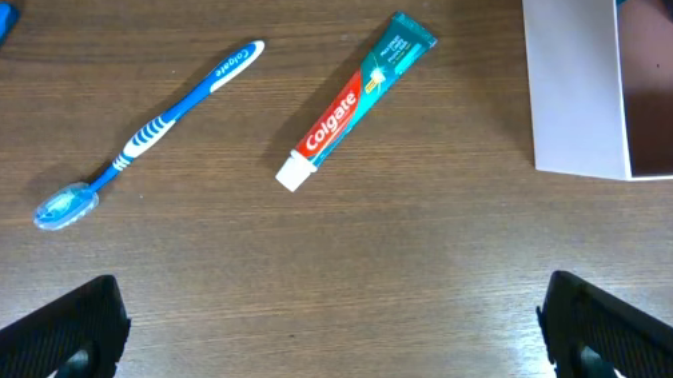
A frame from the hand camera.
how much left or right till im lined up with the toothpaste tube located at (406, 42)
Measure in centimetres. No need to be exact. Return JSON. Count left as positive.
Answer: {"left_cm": -5}
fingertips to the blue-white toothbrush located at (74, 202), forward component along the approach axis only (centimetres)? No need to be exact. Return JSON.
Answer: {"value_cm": 16}
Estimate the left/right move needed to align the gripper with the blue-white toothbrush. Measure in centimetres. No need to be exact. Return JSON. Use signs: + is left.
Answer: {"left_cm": 17}
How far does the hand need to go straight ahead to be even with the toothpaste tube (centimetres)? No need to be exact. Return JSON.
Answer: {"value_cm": 23}
